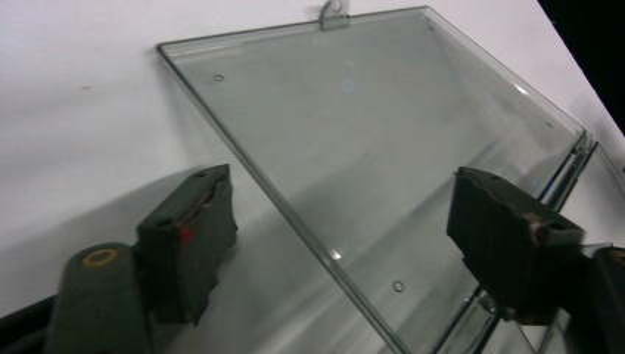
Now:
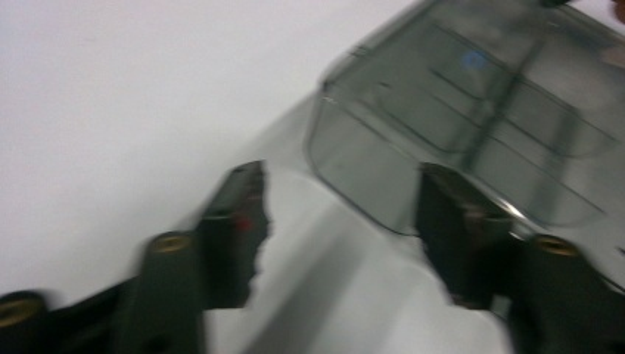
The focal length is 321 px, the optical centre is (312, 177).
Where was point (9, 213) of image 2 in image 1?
out of view
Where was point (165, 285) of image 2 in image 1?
on the gripper
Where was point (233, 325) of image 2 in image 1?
out of view
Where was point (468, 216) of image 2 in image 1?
on the gripper
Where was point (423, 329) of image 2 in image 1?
out of view
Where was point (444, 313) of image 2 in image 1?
out of view
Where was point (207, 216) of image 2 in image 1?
on the gripper
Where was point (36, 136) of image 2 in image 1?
out of view
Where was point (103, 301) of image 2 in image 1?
on the gripper
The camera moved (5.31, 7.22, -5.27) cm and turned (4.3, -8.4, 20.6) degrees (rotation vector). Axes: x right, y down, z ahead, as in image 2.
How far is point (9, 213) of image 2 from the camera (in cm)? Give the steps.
Same point in image 1: out of view, so can't triangulate
Estimated depth: about 11.3 cm
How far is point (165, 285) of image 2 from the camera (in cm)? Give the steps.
Same point in image 1: it moves with the camera, so can't triangulate
Estimated depth: about 5.8 cm
